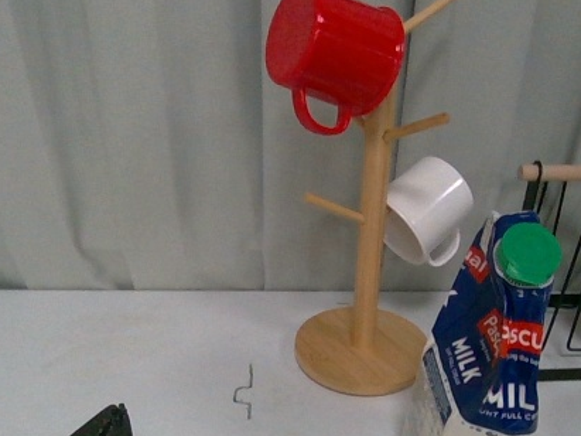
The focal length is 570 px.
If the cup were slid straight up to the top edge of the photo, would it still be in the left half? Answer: no
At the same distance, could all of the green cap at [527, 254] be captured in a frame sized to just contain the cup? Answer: yes
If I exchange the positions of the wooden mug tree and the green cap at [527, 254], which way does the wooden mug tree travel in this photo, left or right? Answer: right
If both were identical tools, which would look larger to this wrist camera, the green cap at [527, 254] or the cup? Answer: the green cap
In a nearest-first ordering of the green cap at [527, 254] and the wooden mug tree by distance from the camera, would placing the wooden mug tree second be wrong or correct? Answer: correct
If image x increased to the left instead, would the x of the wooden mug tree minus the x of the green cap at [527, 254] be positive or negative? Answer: positive
